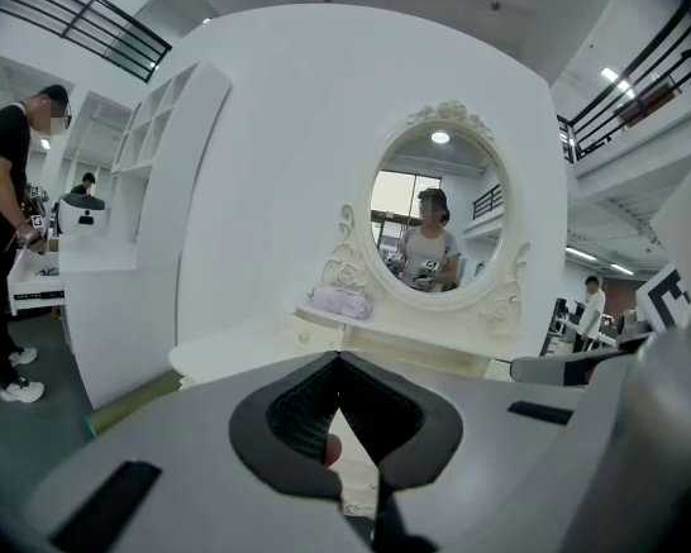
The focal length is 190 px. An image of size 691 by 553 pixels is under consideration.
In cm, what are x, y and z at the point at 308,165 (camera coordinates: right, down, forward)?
(-13.8, -41.7, 63.8)

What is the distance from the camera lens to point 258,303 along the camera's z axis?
73.4 cm

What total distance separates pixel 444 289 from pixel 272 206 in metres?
0.682

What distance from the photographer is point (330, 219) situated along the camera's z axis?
640mm

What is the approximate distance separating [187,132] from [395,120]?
0.974m

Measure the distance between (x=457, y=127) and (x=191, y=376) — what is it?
962 millimetres

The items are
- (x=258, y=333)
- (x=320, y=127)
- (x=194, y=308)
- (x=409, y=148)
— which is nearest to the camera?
(x=258, y=333)

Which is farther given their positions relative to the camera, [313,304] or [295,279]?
[295,279]

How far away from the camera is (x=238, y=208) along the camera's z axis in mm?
725

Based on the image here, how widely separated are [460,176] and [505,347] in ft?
1.860

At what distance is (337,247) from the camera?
60.9cm

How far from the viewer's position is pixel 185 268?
2.744 feet

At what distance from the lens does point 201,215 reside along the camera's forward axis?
30.77 inches

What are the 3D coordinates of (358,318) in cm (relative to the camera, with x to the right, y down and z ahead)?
(3.5, 11.1, 50.3)

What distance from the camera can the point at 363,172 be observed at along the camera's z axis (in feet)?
1.835

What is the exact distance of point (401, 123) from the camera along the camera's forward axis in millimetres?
520

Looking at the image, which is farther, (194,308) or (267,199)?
(194,308)

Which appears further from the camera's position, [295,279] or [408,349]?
[295,279]

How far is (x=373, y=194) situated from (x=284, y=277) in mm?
439

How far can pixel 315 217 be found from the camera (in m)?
0.651

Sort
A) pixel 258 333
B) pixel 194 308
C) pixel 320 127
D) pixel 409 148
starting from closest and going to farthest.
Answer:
pixel 258 333, pixel 409 148, pixel 320 127, pixel 194 308

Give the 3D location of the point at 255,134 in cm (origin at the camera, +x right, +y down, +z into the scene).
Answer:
(-41.0, -64.1, 68.1)

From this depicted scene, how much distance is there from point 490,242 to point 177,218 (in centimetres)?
135.0
